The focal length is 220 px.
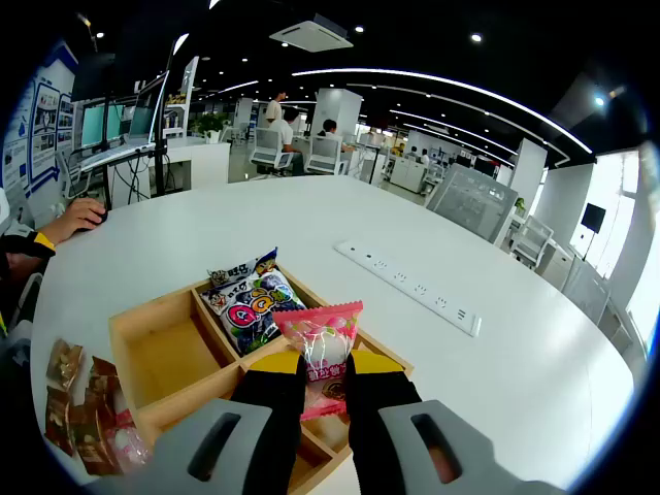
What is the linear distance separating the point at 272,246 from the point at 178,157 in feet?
5.633

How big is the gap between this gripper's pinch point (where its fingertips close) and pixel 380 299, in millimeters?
185

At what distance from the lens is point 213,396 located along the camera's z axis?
0.423 ft

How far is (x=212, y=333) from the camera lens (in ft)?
0.550

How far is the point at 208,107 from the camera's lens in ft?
15.334

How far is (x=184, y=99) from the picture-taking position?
2.129m

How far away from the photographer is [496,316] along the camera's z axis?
300 millimetres

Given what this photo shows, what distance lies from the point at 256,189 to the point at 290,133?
262.0 cm

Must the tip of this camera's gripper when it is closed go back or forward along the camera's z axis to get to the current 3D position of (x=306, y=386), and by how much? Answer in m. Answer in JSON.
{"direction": "back", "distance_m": 0.033}

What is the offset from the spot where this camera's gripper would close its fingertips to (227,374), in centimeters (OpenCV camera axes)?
(-8.3, 3.5, 0.1)

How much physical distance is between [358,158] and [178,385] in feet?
11.885

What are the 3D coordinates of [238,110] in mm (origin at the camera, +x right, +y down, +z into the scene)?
(-2266, -3681, 4475)

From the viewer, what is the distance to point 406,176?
4.725 m

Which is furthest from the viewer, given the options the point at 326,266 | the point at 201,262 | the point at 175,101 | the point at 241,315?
the point at 175,101

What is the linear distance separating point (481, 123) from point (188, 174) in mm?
6308

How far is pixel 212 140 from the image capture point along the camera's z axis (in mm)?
1612

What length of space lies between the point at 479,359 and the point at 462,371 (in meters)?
0.045

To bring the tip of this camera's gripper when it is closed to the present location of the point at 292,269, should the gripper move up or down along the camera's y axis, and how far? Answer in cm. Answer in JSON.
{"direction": "up", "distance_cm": 2.8}

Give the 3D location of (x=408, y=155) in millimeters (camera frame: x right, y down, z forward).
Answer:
(2060, -2385, 4712)

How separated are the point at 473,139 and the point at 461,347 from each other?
6603 mm

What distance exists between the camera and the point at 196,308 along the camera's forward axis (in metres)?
0.195

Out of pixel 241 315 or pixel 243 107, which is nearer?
pixel 241 315

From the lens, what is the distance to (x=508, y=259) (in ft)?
1.864

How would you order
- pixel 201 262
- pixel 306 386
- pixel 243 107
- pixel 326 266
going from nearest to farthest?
pixel 306 386 → pixel 201 262 → pixel 326 266 → pixel 243 107

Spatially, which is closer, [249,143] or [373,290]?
[373,290]

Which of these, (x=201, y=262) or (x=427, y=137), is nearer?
(x=201, y=262)

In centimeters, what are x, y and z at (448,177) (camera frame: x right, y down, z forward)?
(69.8, -42.0, 104.5)
